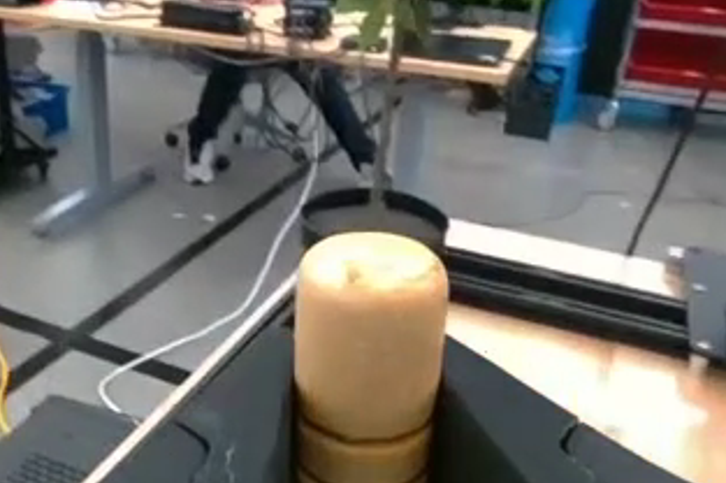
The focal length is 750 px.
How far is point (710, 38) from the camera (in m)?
4.055
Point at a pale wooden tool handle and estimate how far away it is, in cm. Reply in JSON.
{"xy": [369, 286], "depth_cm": 7.9}
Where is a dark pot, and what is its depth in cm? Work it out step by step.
Position in the image: (335, 212)
Endpoints: (302, 216), (448, 224)
Span in pixels = √((448 - 302)² + (224 - 216)²) = 146 px
Real span ≈ 12.0 cm
Depth = focal length · real span / span in pixels = 750 · 12.0 / 146 = 61.6 cm
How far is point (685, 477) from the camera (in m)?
0.488
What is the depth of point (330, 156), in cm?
349.4
